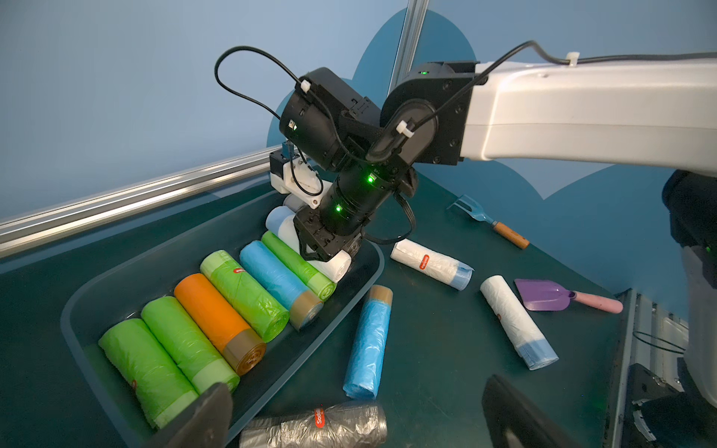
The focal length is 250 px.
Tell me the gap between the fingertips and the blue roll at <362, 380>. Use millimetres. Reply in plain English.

The straight-line distance between the gripper tips and the blue roll at <362, 380> is 231 millimetres.

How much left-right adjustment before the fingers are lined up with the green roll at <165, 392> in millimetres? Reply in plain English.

The horizontal offset in the image from the tool tip to the green roll at <165, 392> is 193 millimetres left.

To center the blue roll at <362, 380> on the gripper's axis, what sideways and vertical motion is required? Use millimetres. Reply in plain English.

To line the gripper up with the blue roll at <362, 380> in its own frame, it should move 11 millimetres right and 187 millimetres down.

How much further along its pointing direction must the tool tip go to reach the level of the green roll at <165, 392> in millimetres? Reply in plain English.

Counting only the direction the gripper points, the green roll at <165, 392> is ahead of the jaw tips by 102 millimetres.

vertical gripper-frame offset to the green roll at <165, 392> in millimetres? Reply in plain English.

In the wrist camera image, the vertical offset of the green roll at <165, 392> from the gripper's pointing line is 157 millimetres down.

